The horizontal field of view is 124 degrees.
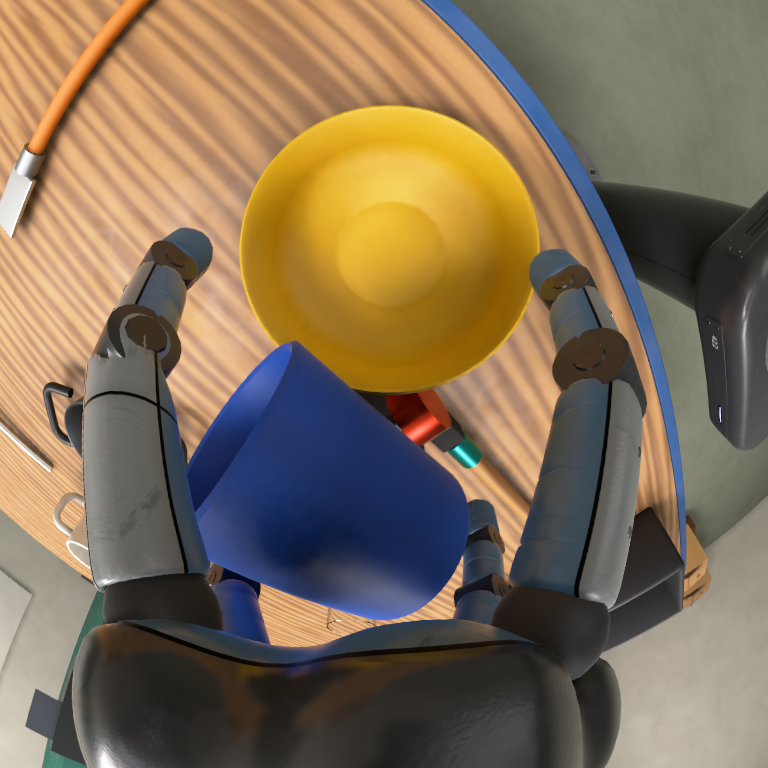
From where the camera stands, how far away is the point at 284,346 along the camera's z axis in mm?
115

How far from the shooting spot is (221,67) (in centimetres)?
14.2

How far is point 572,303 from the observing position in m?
0.08

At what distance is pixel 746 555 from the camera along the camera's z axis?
1947mm

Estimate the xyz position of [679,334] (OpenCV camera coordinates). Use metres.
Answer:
(1.240, -0.208, 1.115)

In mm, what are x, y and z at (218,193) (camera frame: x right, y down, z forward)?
(-107, -123, 188)

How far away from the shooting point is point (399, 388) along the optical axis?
0.566 ft

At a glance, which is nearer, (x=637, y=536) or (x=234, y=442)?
(x=234, y=442)

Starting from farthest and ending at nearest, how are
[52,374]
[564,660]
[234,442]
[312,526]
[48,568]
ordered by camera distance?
[48,568], [52,374], [234,442], [312,526], [564,660]

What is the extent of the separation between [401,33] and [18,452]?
652mm

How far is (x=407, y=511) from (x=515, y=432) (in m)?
0.23

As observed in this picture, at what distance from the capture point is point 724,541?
7.396 feet

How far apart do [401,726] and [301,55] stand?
0.859ft

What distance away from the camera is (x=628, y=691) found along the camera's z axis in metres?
1.97

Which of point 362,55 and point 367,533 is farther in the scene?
point 362,55

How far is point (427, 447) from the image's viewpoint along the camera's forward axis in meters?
0.30

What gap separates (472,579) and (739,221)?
1.364 feet

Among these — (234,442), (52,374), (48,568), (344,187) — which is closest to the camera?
(234,442)

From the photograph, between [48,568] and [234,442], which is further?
[48,568]

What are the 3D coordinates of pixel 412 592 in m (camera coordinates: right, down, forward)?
(0.009, 0.068, 0.101)

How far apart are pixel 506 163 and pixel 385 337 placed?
0.383 ft

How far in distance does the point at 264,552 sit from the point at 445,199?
0.637ft

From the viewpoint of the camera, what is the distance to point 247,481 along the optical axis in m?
0.07
